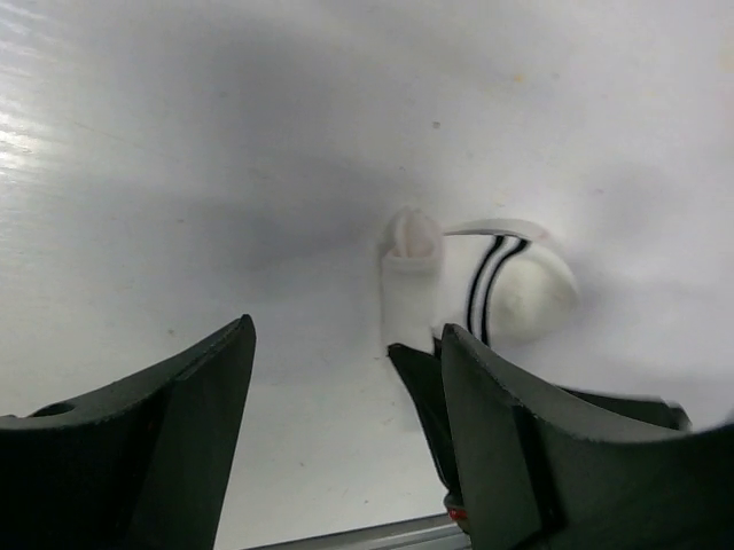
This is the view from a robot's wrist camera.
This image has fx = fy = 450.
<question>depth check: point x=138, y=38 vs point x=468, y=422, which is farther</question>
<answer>Point x=138, y=38</answer>
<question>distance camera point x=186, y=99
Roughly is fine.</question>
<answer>Approx. 6 inches</answer>
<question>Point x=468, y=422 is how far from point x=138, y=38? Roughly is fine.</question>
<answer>Approx. 6 inches</answer>
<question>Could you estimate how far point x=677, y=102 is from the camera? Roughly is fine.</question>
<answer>Approx. 10 inches</answer>
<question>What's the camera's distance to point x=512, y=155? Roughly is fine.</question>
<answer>Approx. 9 inches</answer>
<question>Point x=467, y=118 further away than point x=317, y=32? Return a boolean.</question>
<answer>True</answer>
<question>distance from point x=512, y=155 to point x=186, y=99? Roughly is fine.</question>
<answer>Approx. 6 inches</answer>
